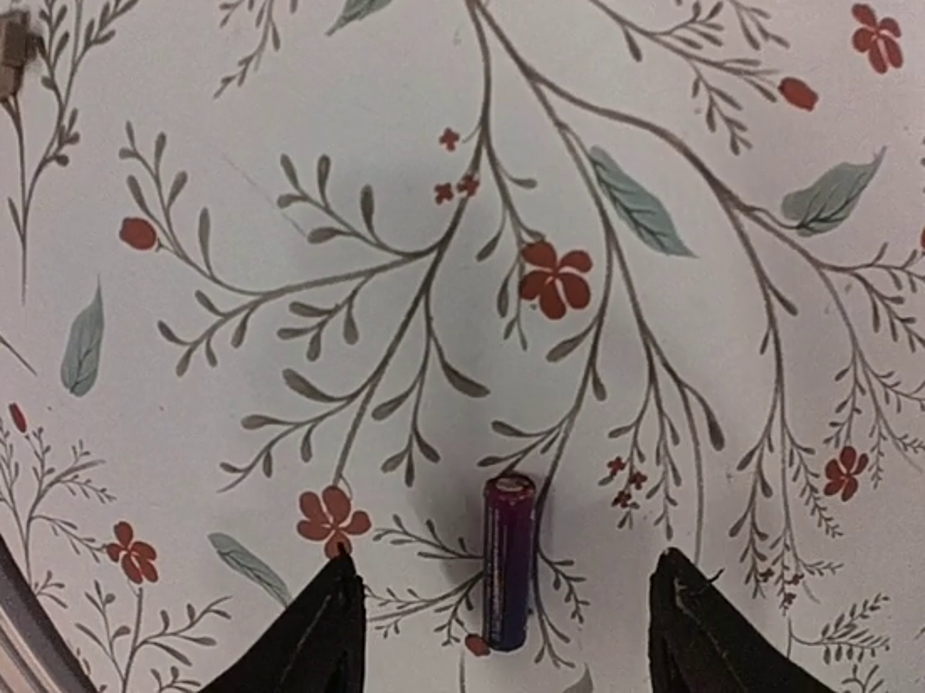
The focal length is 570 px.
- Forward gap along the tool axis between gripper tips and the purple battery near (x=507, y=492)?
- 2 cm.
